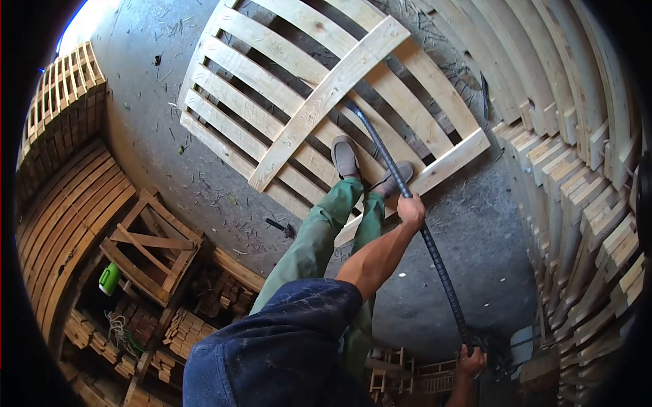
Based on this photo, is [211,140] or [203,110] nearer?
[203,110]

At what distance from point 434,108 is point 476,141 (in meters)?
0.221

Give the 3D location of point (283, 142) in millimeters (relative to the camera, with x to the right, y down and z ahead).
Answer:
(-223, -264, 846)

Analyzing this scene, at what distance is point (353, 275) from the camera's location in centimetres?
31.2

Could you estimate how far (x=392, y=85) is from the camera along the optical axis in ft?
2.135

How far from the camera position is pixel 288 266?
19.49 inches

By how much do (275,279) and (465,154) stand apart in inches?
33.43

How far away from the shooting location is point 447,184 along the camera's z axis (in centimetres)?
93.9

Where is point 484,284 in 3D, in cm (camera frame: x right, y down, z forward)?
(143.8, 77.4, 152.5)

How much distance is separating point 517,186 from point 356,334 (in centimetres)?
106.0

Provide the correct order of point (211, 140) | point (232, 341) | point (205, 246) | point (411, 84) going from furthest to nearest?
1. point (205, 246)
2. point (211, 140)
3. point (411, 84)
4. point (232, 341)

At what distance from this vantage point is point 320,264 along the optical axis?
52.9 centimetres

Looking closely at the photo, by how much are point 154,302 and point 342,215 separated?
6.028ft

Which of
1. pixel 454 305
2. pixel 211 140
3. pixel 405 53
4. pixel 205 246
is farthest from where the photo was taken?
pixel 205 246

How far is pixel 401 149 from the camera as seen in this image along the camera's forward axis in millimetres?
796

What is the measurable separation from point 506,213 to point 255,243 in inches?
73.20

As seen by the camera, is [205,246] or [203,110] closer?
[203,110]

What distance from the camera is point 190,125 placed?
874 mm

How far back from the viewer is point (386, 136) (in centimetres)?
77.9

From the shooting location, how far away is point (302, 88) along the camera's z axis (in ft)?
2.623

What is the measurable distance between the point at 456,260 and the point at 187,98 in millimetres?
1991

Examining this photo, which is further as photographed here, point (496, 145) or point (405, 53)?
point (496, 145)

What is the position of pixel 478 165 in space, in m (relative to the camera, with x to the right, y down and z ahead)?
(0.700, -0.191, 0.831)
